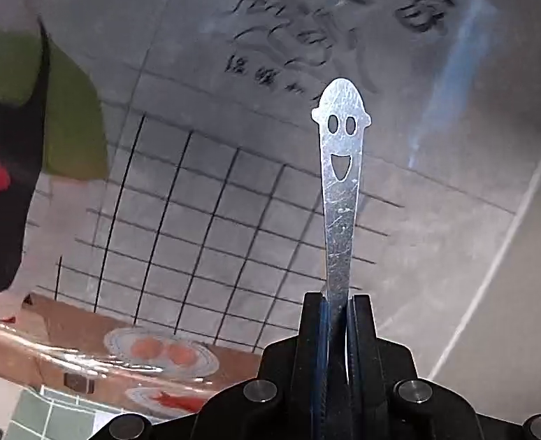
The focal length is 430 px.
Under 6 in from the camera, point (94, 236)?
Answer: No
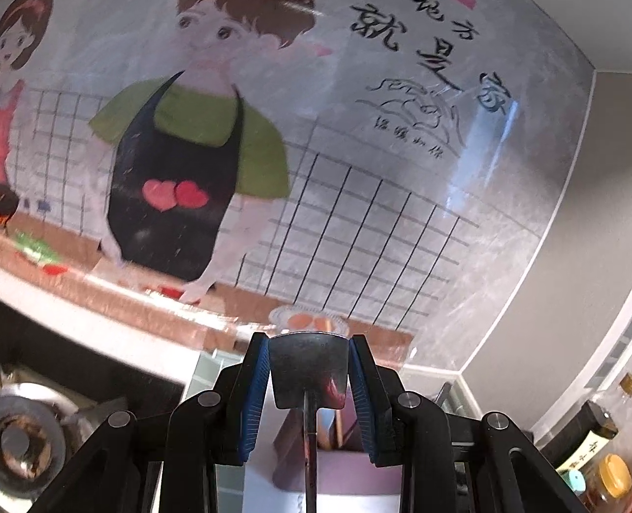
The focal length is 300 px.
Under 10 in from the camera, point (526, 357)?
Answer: No
